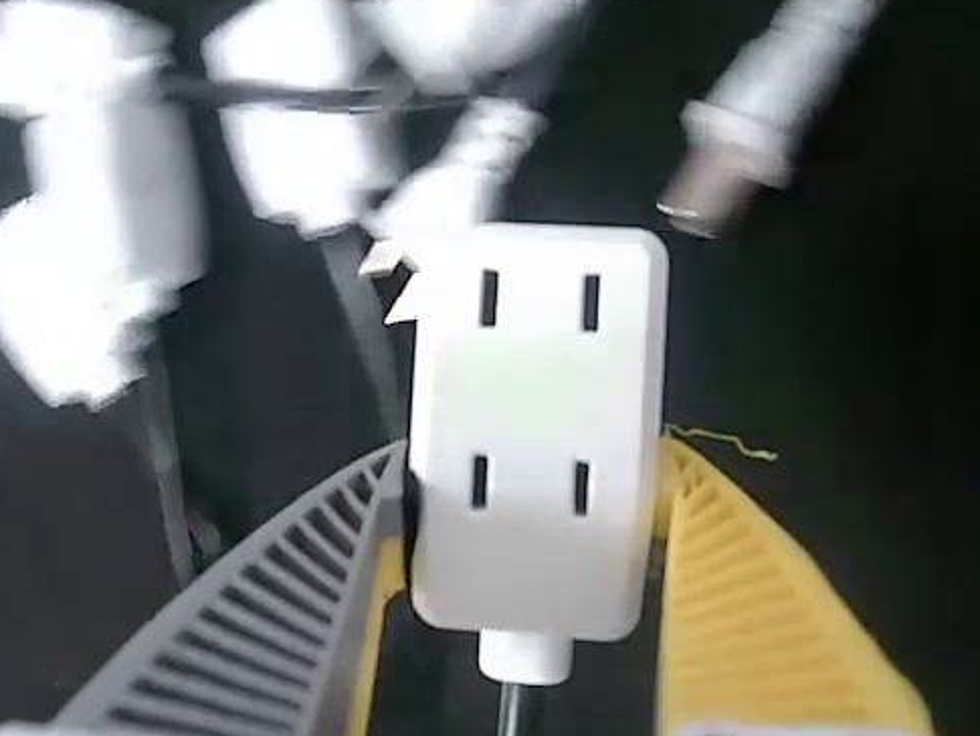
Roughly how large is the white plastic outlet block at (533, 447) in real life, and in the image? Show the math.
Real span ≈ 5.0 cm
Endpoints: (528, 631), (541, 227)
Apparent span = √((541 − 528)² + (631 − 227)²) = 404 px
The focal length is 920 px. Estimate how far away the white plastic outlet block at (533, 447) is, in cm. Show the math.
Depth = focal length × real span / apparent span = 920 × 5.0 / 404 = 11.4 cm
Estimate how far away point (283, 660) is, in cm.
8.6
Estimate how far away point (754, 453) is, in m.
0.179
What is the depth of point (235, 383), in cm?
23.7
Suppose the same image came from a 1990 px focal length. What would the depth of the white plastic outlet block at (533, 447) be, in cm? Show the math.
Depth = focal length × real span / apparent span = 1990 × 5.0 / 404 = 24.6 cm
